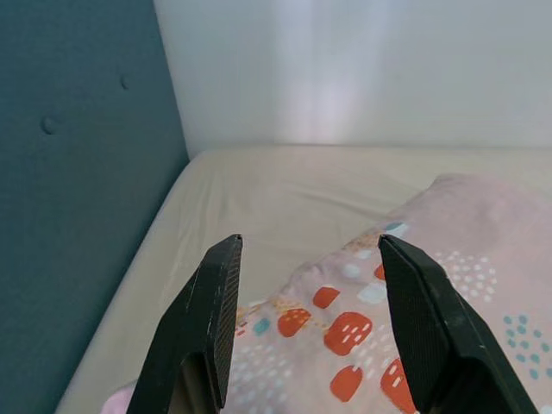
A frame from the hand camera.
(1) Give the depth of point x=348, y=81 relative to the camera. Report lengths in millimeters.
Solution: 843
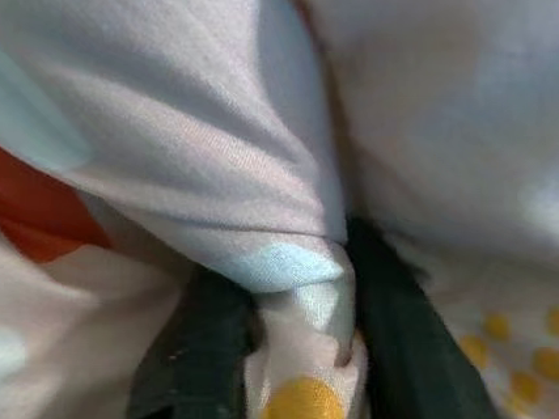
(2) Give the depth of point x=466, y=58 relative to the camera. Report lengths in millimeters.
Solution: 65
